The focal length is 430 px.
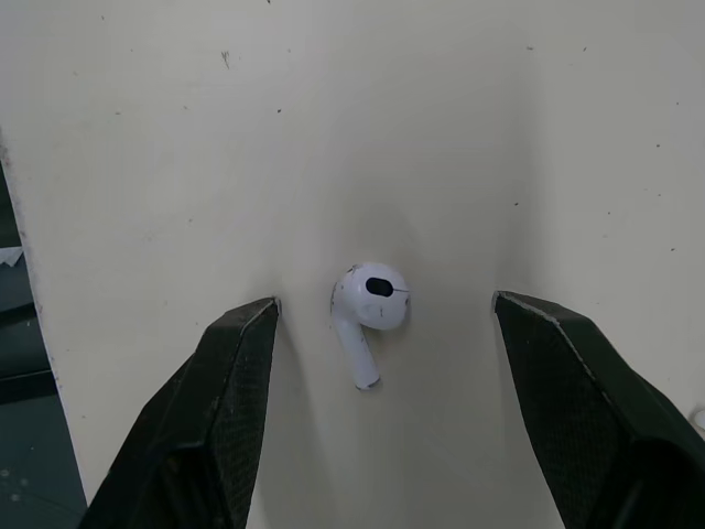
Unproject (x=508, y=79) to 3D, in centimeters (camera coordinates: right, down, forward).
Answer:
(3.6, -4.4, 10.1)

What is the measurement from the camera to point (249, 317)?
0.274 feet

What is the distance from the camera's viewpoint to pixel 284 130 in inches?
3.92

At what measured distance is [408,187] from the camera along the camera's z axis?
0.10 m

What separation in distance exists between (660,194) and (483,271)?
4.9 centimetres

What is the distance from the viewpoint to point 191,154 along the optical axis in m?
0.10

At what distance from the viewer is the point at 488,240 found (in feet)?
0.34

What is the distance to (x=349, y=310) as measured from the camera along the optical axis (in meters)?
0.10

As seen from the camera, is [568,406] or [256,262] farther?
[256,262]

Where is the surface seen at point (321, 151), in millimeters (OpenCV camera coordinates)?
(-8, -27, 100)

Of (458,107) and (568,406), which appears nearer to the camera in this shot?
(568,406)

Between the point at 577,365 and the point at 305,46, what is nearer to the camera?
the point at 577,365

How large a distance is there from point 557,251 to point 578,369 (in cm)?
4.6

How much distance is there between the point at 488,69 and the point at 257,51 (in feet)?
0.18

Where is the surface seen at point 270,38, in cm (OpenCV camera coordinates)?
(-1.9, -5.2, 9.7)

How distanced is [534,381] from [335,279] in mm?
49

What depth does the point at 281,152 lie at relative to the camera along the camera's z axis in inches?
3.95

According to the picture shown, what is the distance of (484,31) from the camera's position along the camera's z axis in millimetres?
99

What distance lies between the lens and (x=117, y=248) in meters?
0.10

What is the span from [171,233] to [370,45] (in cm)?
6.4

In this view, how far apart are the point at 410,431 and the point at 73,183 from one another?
0.333 feet
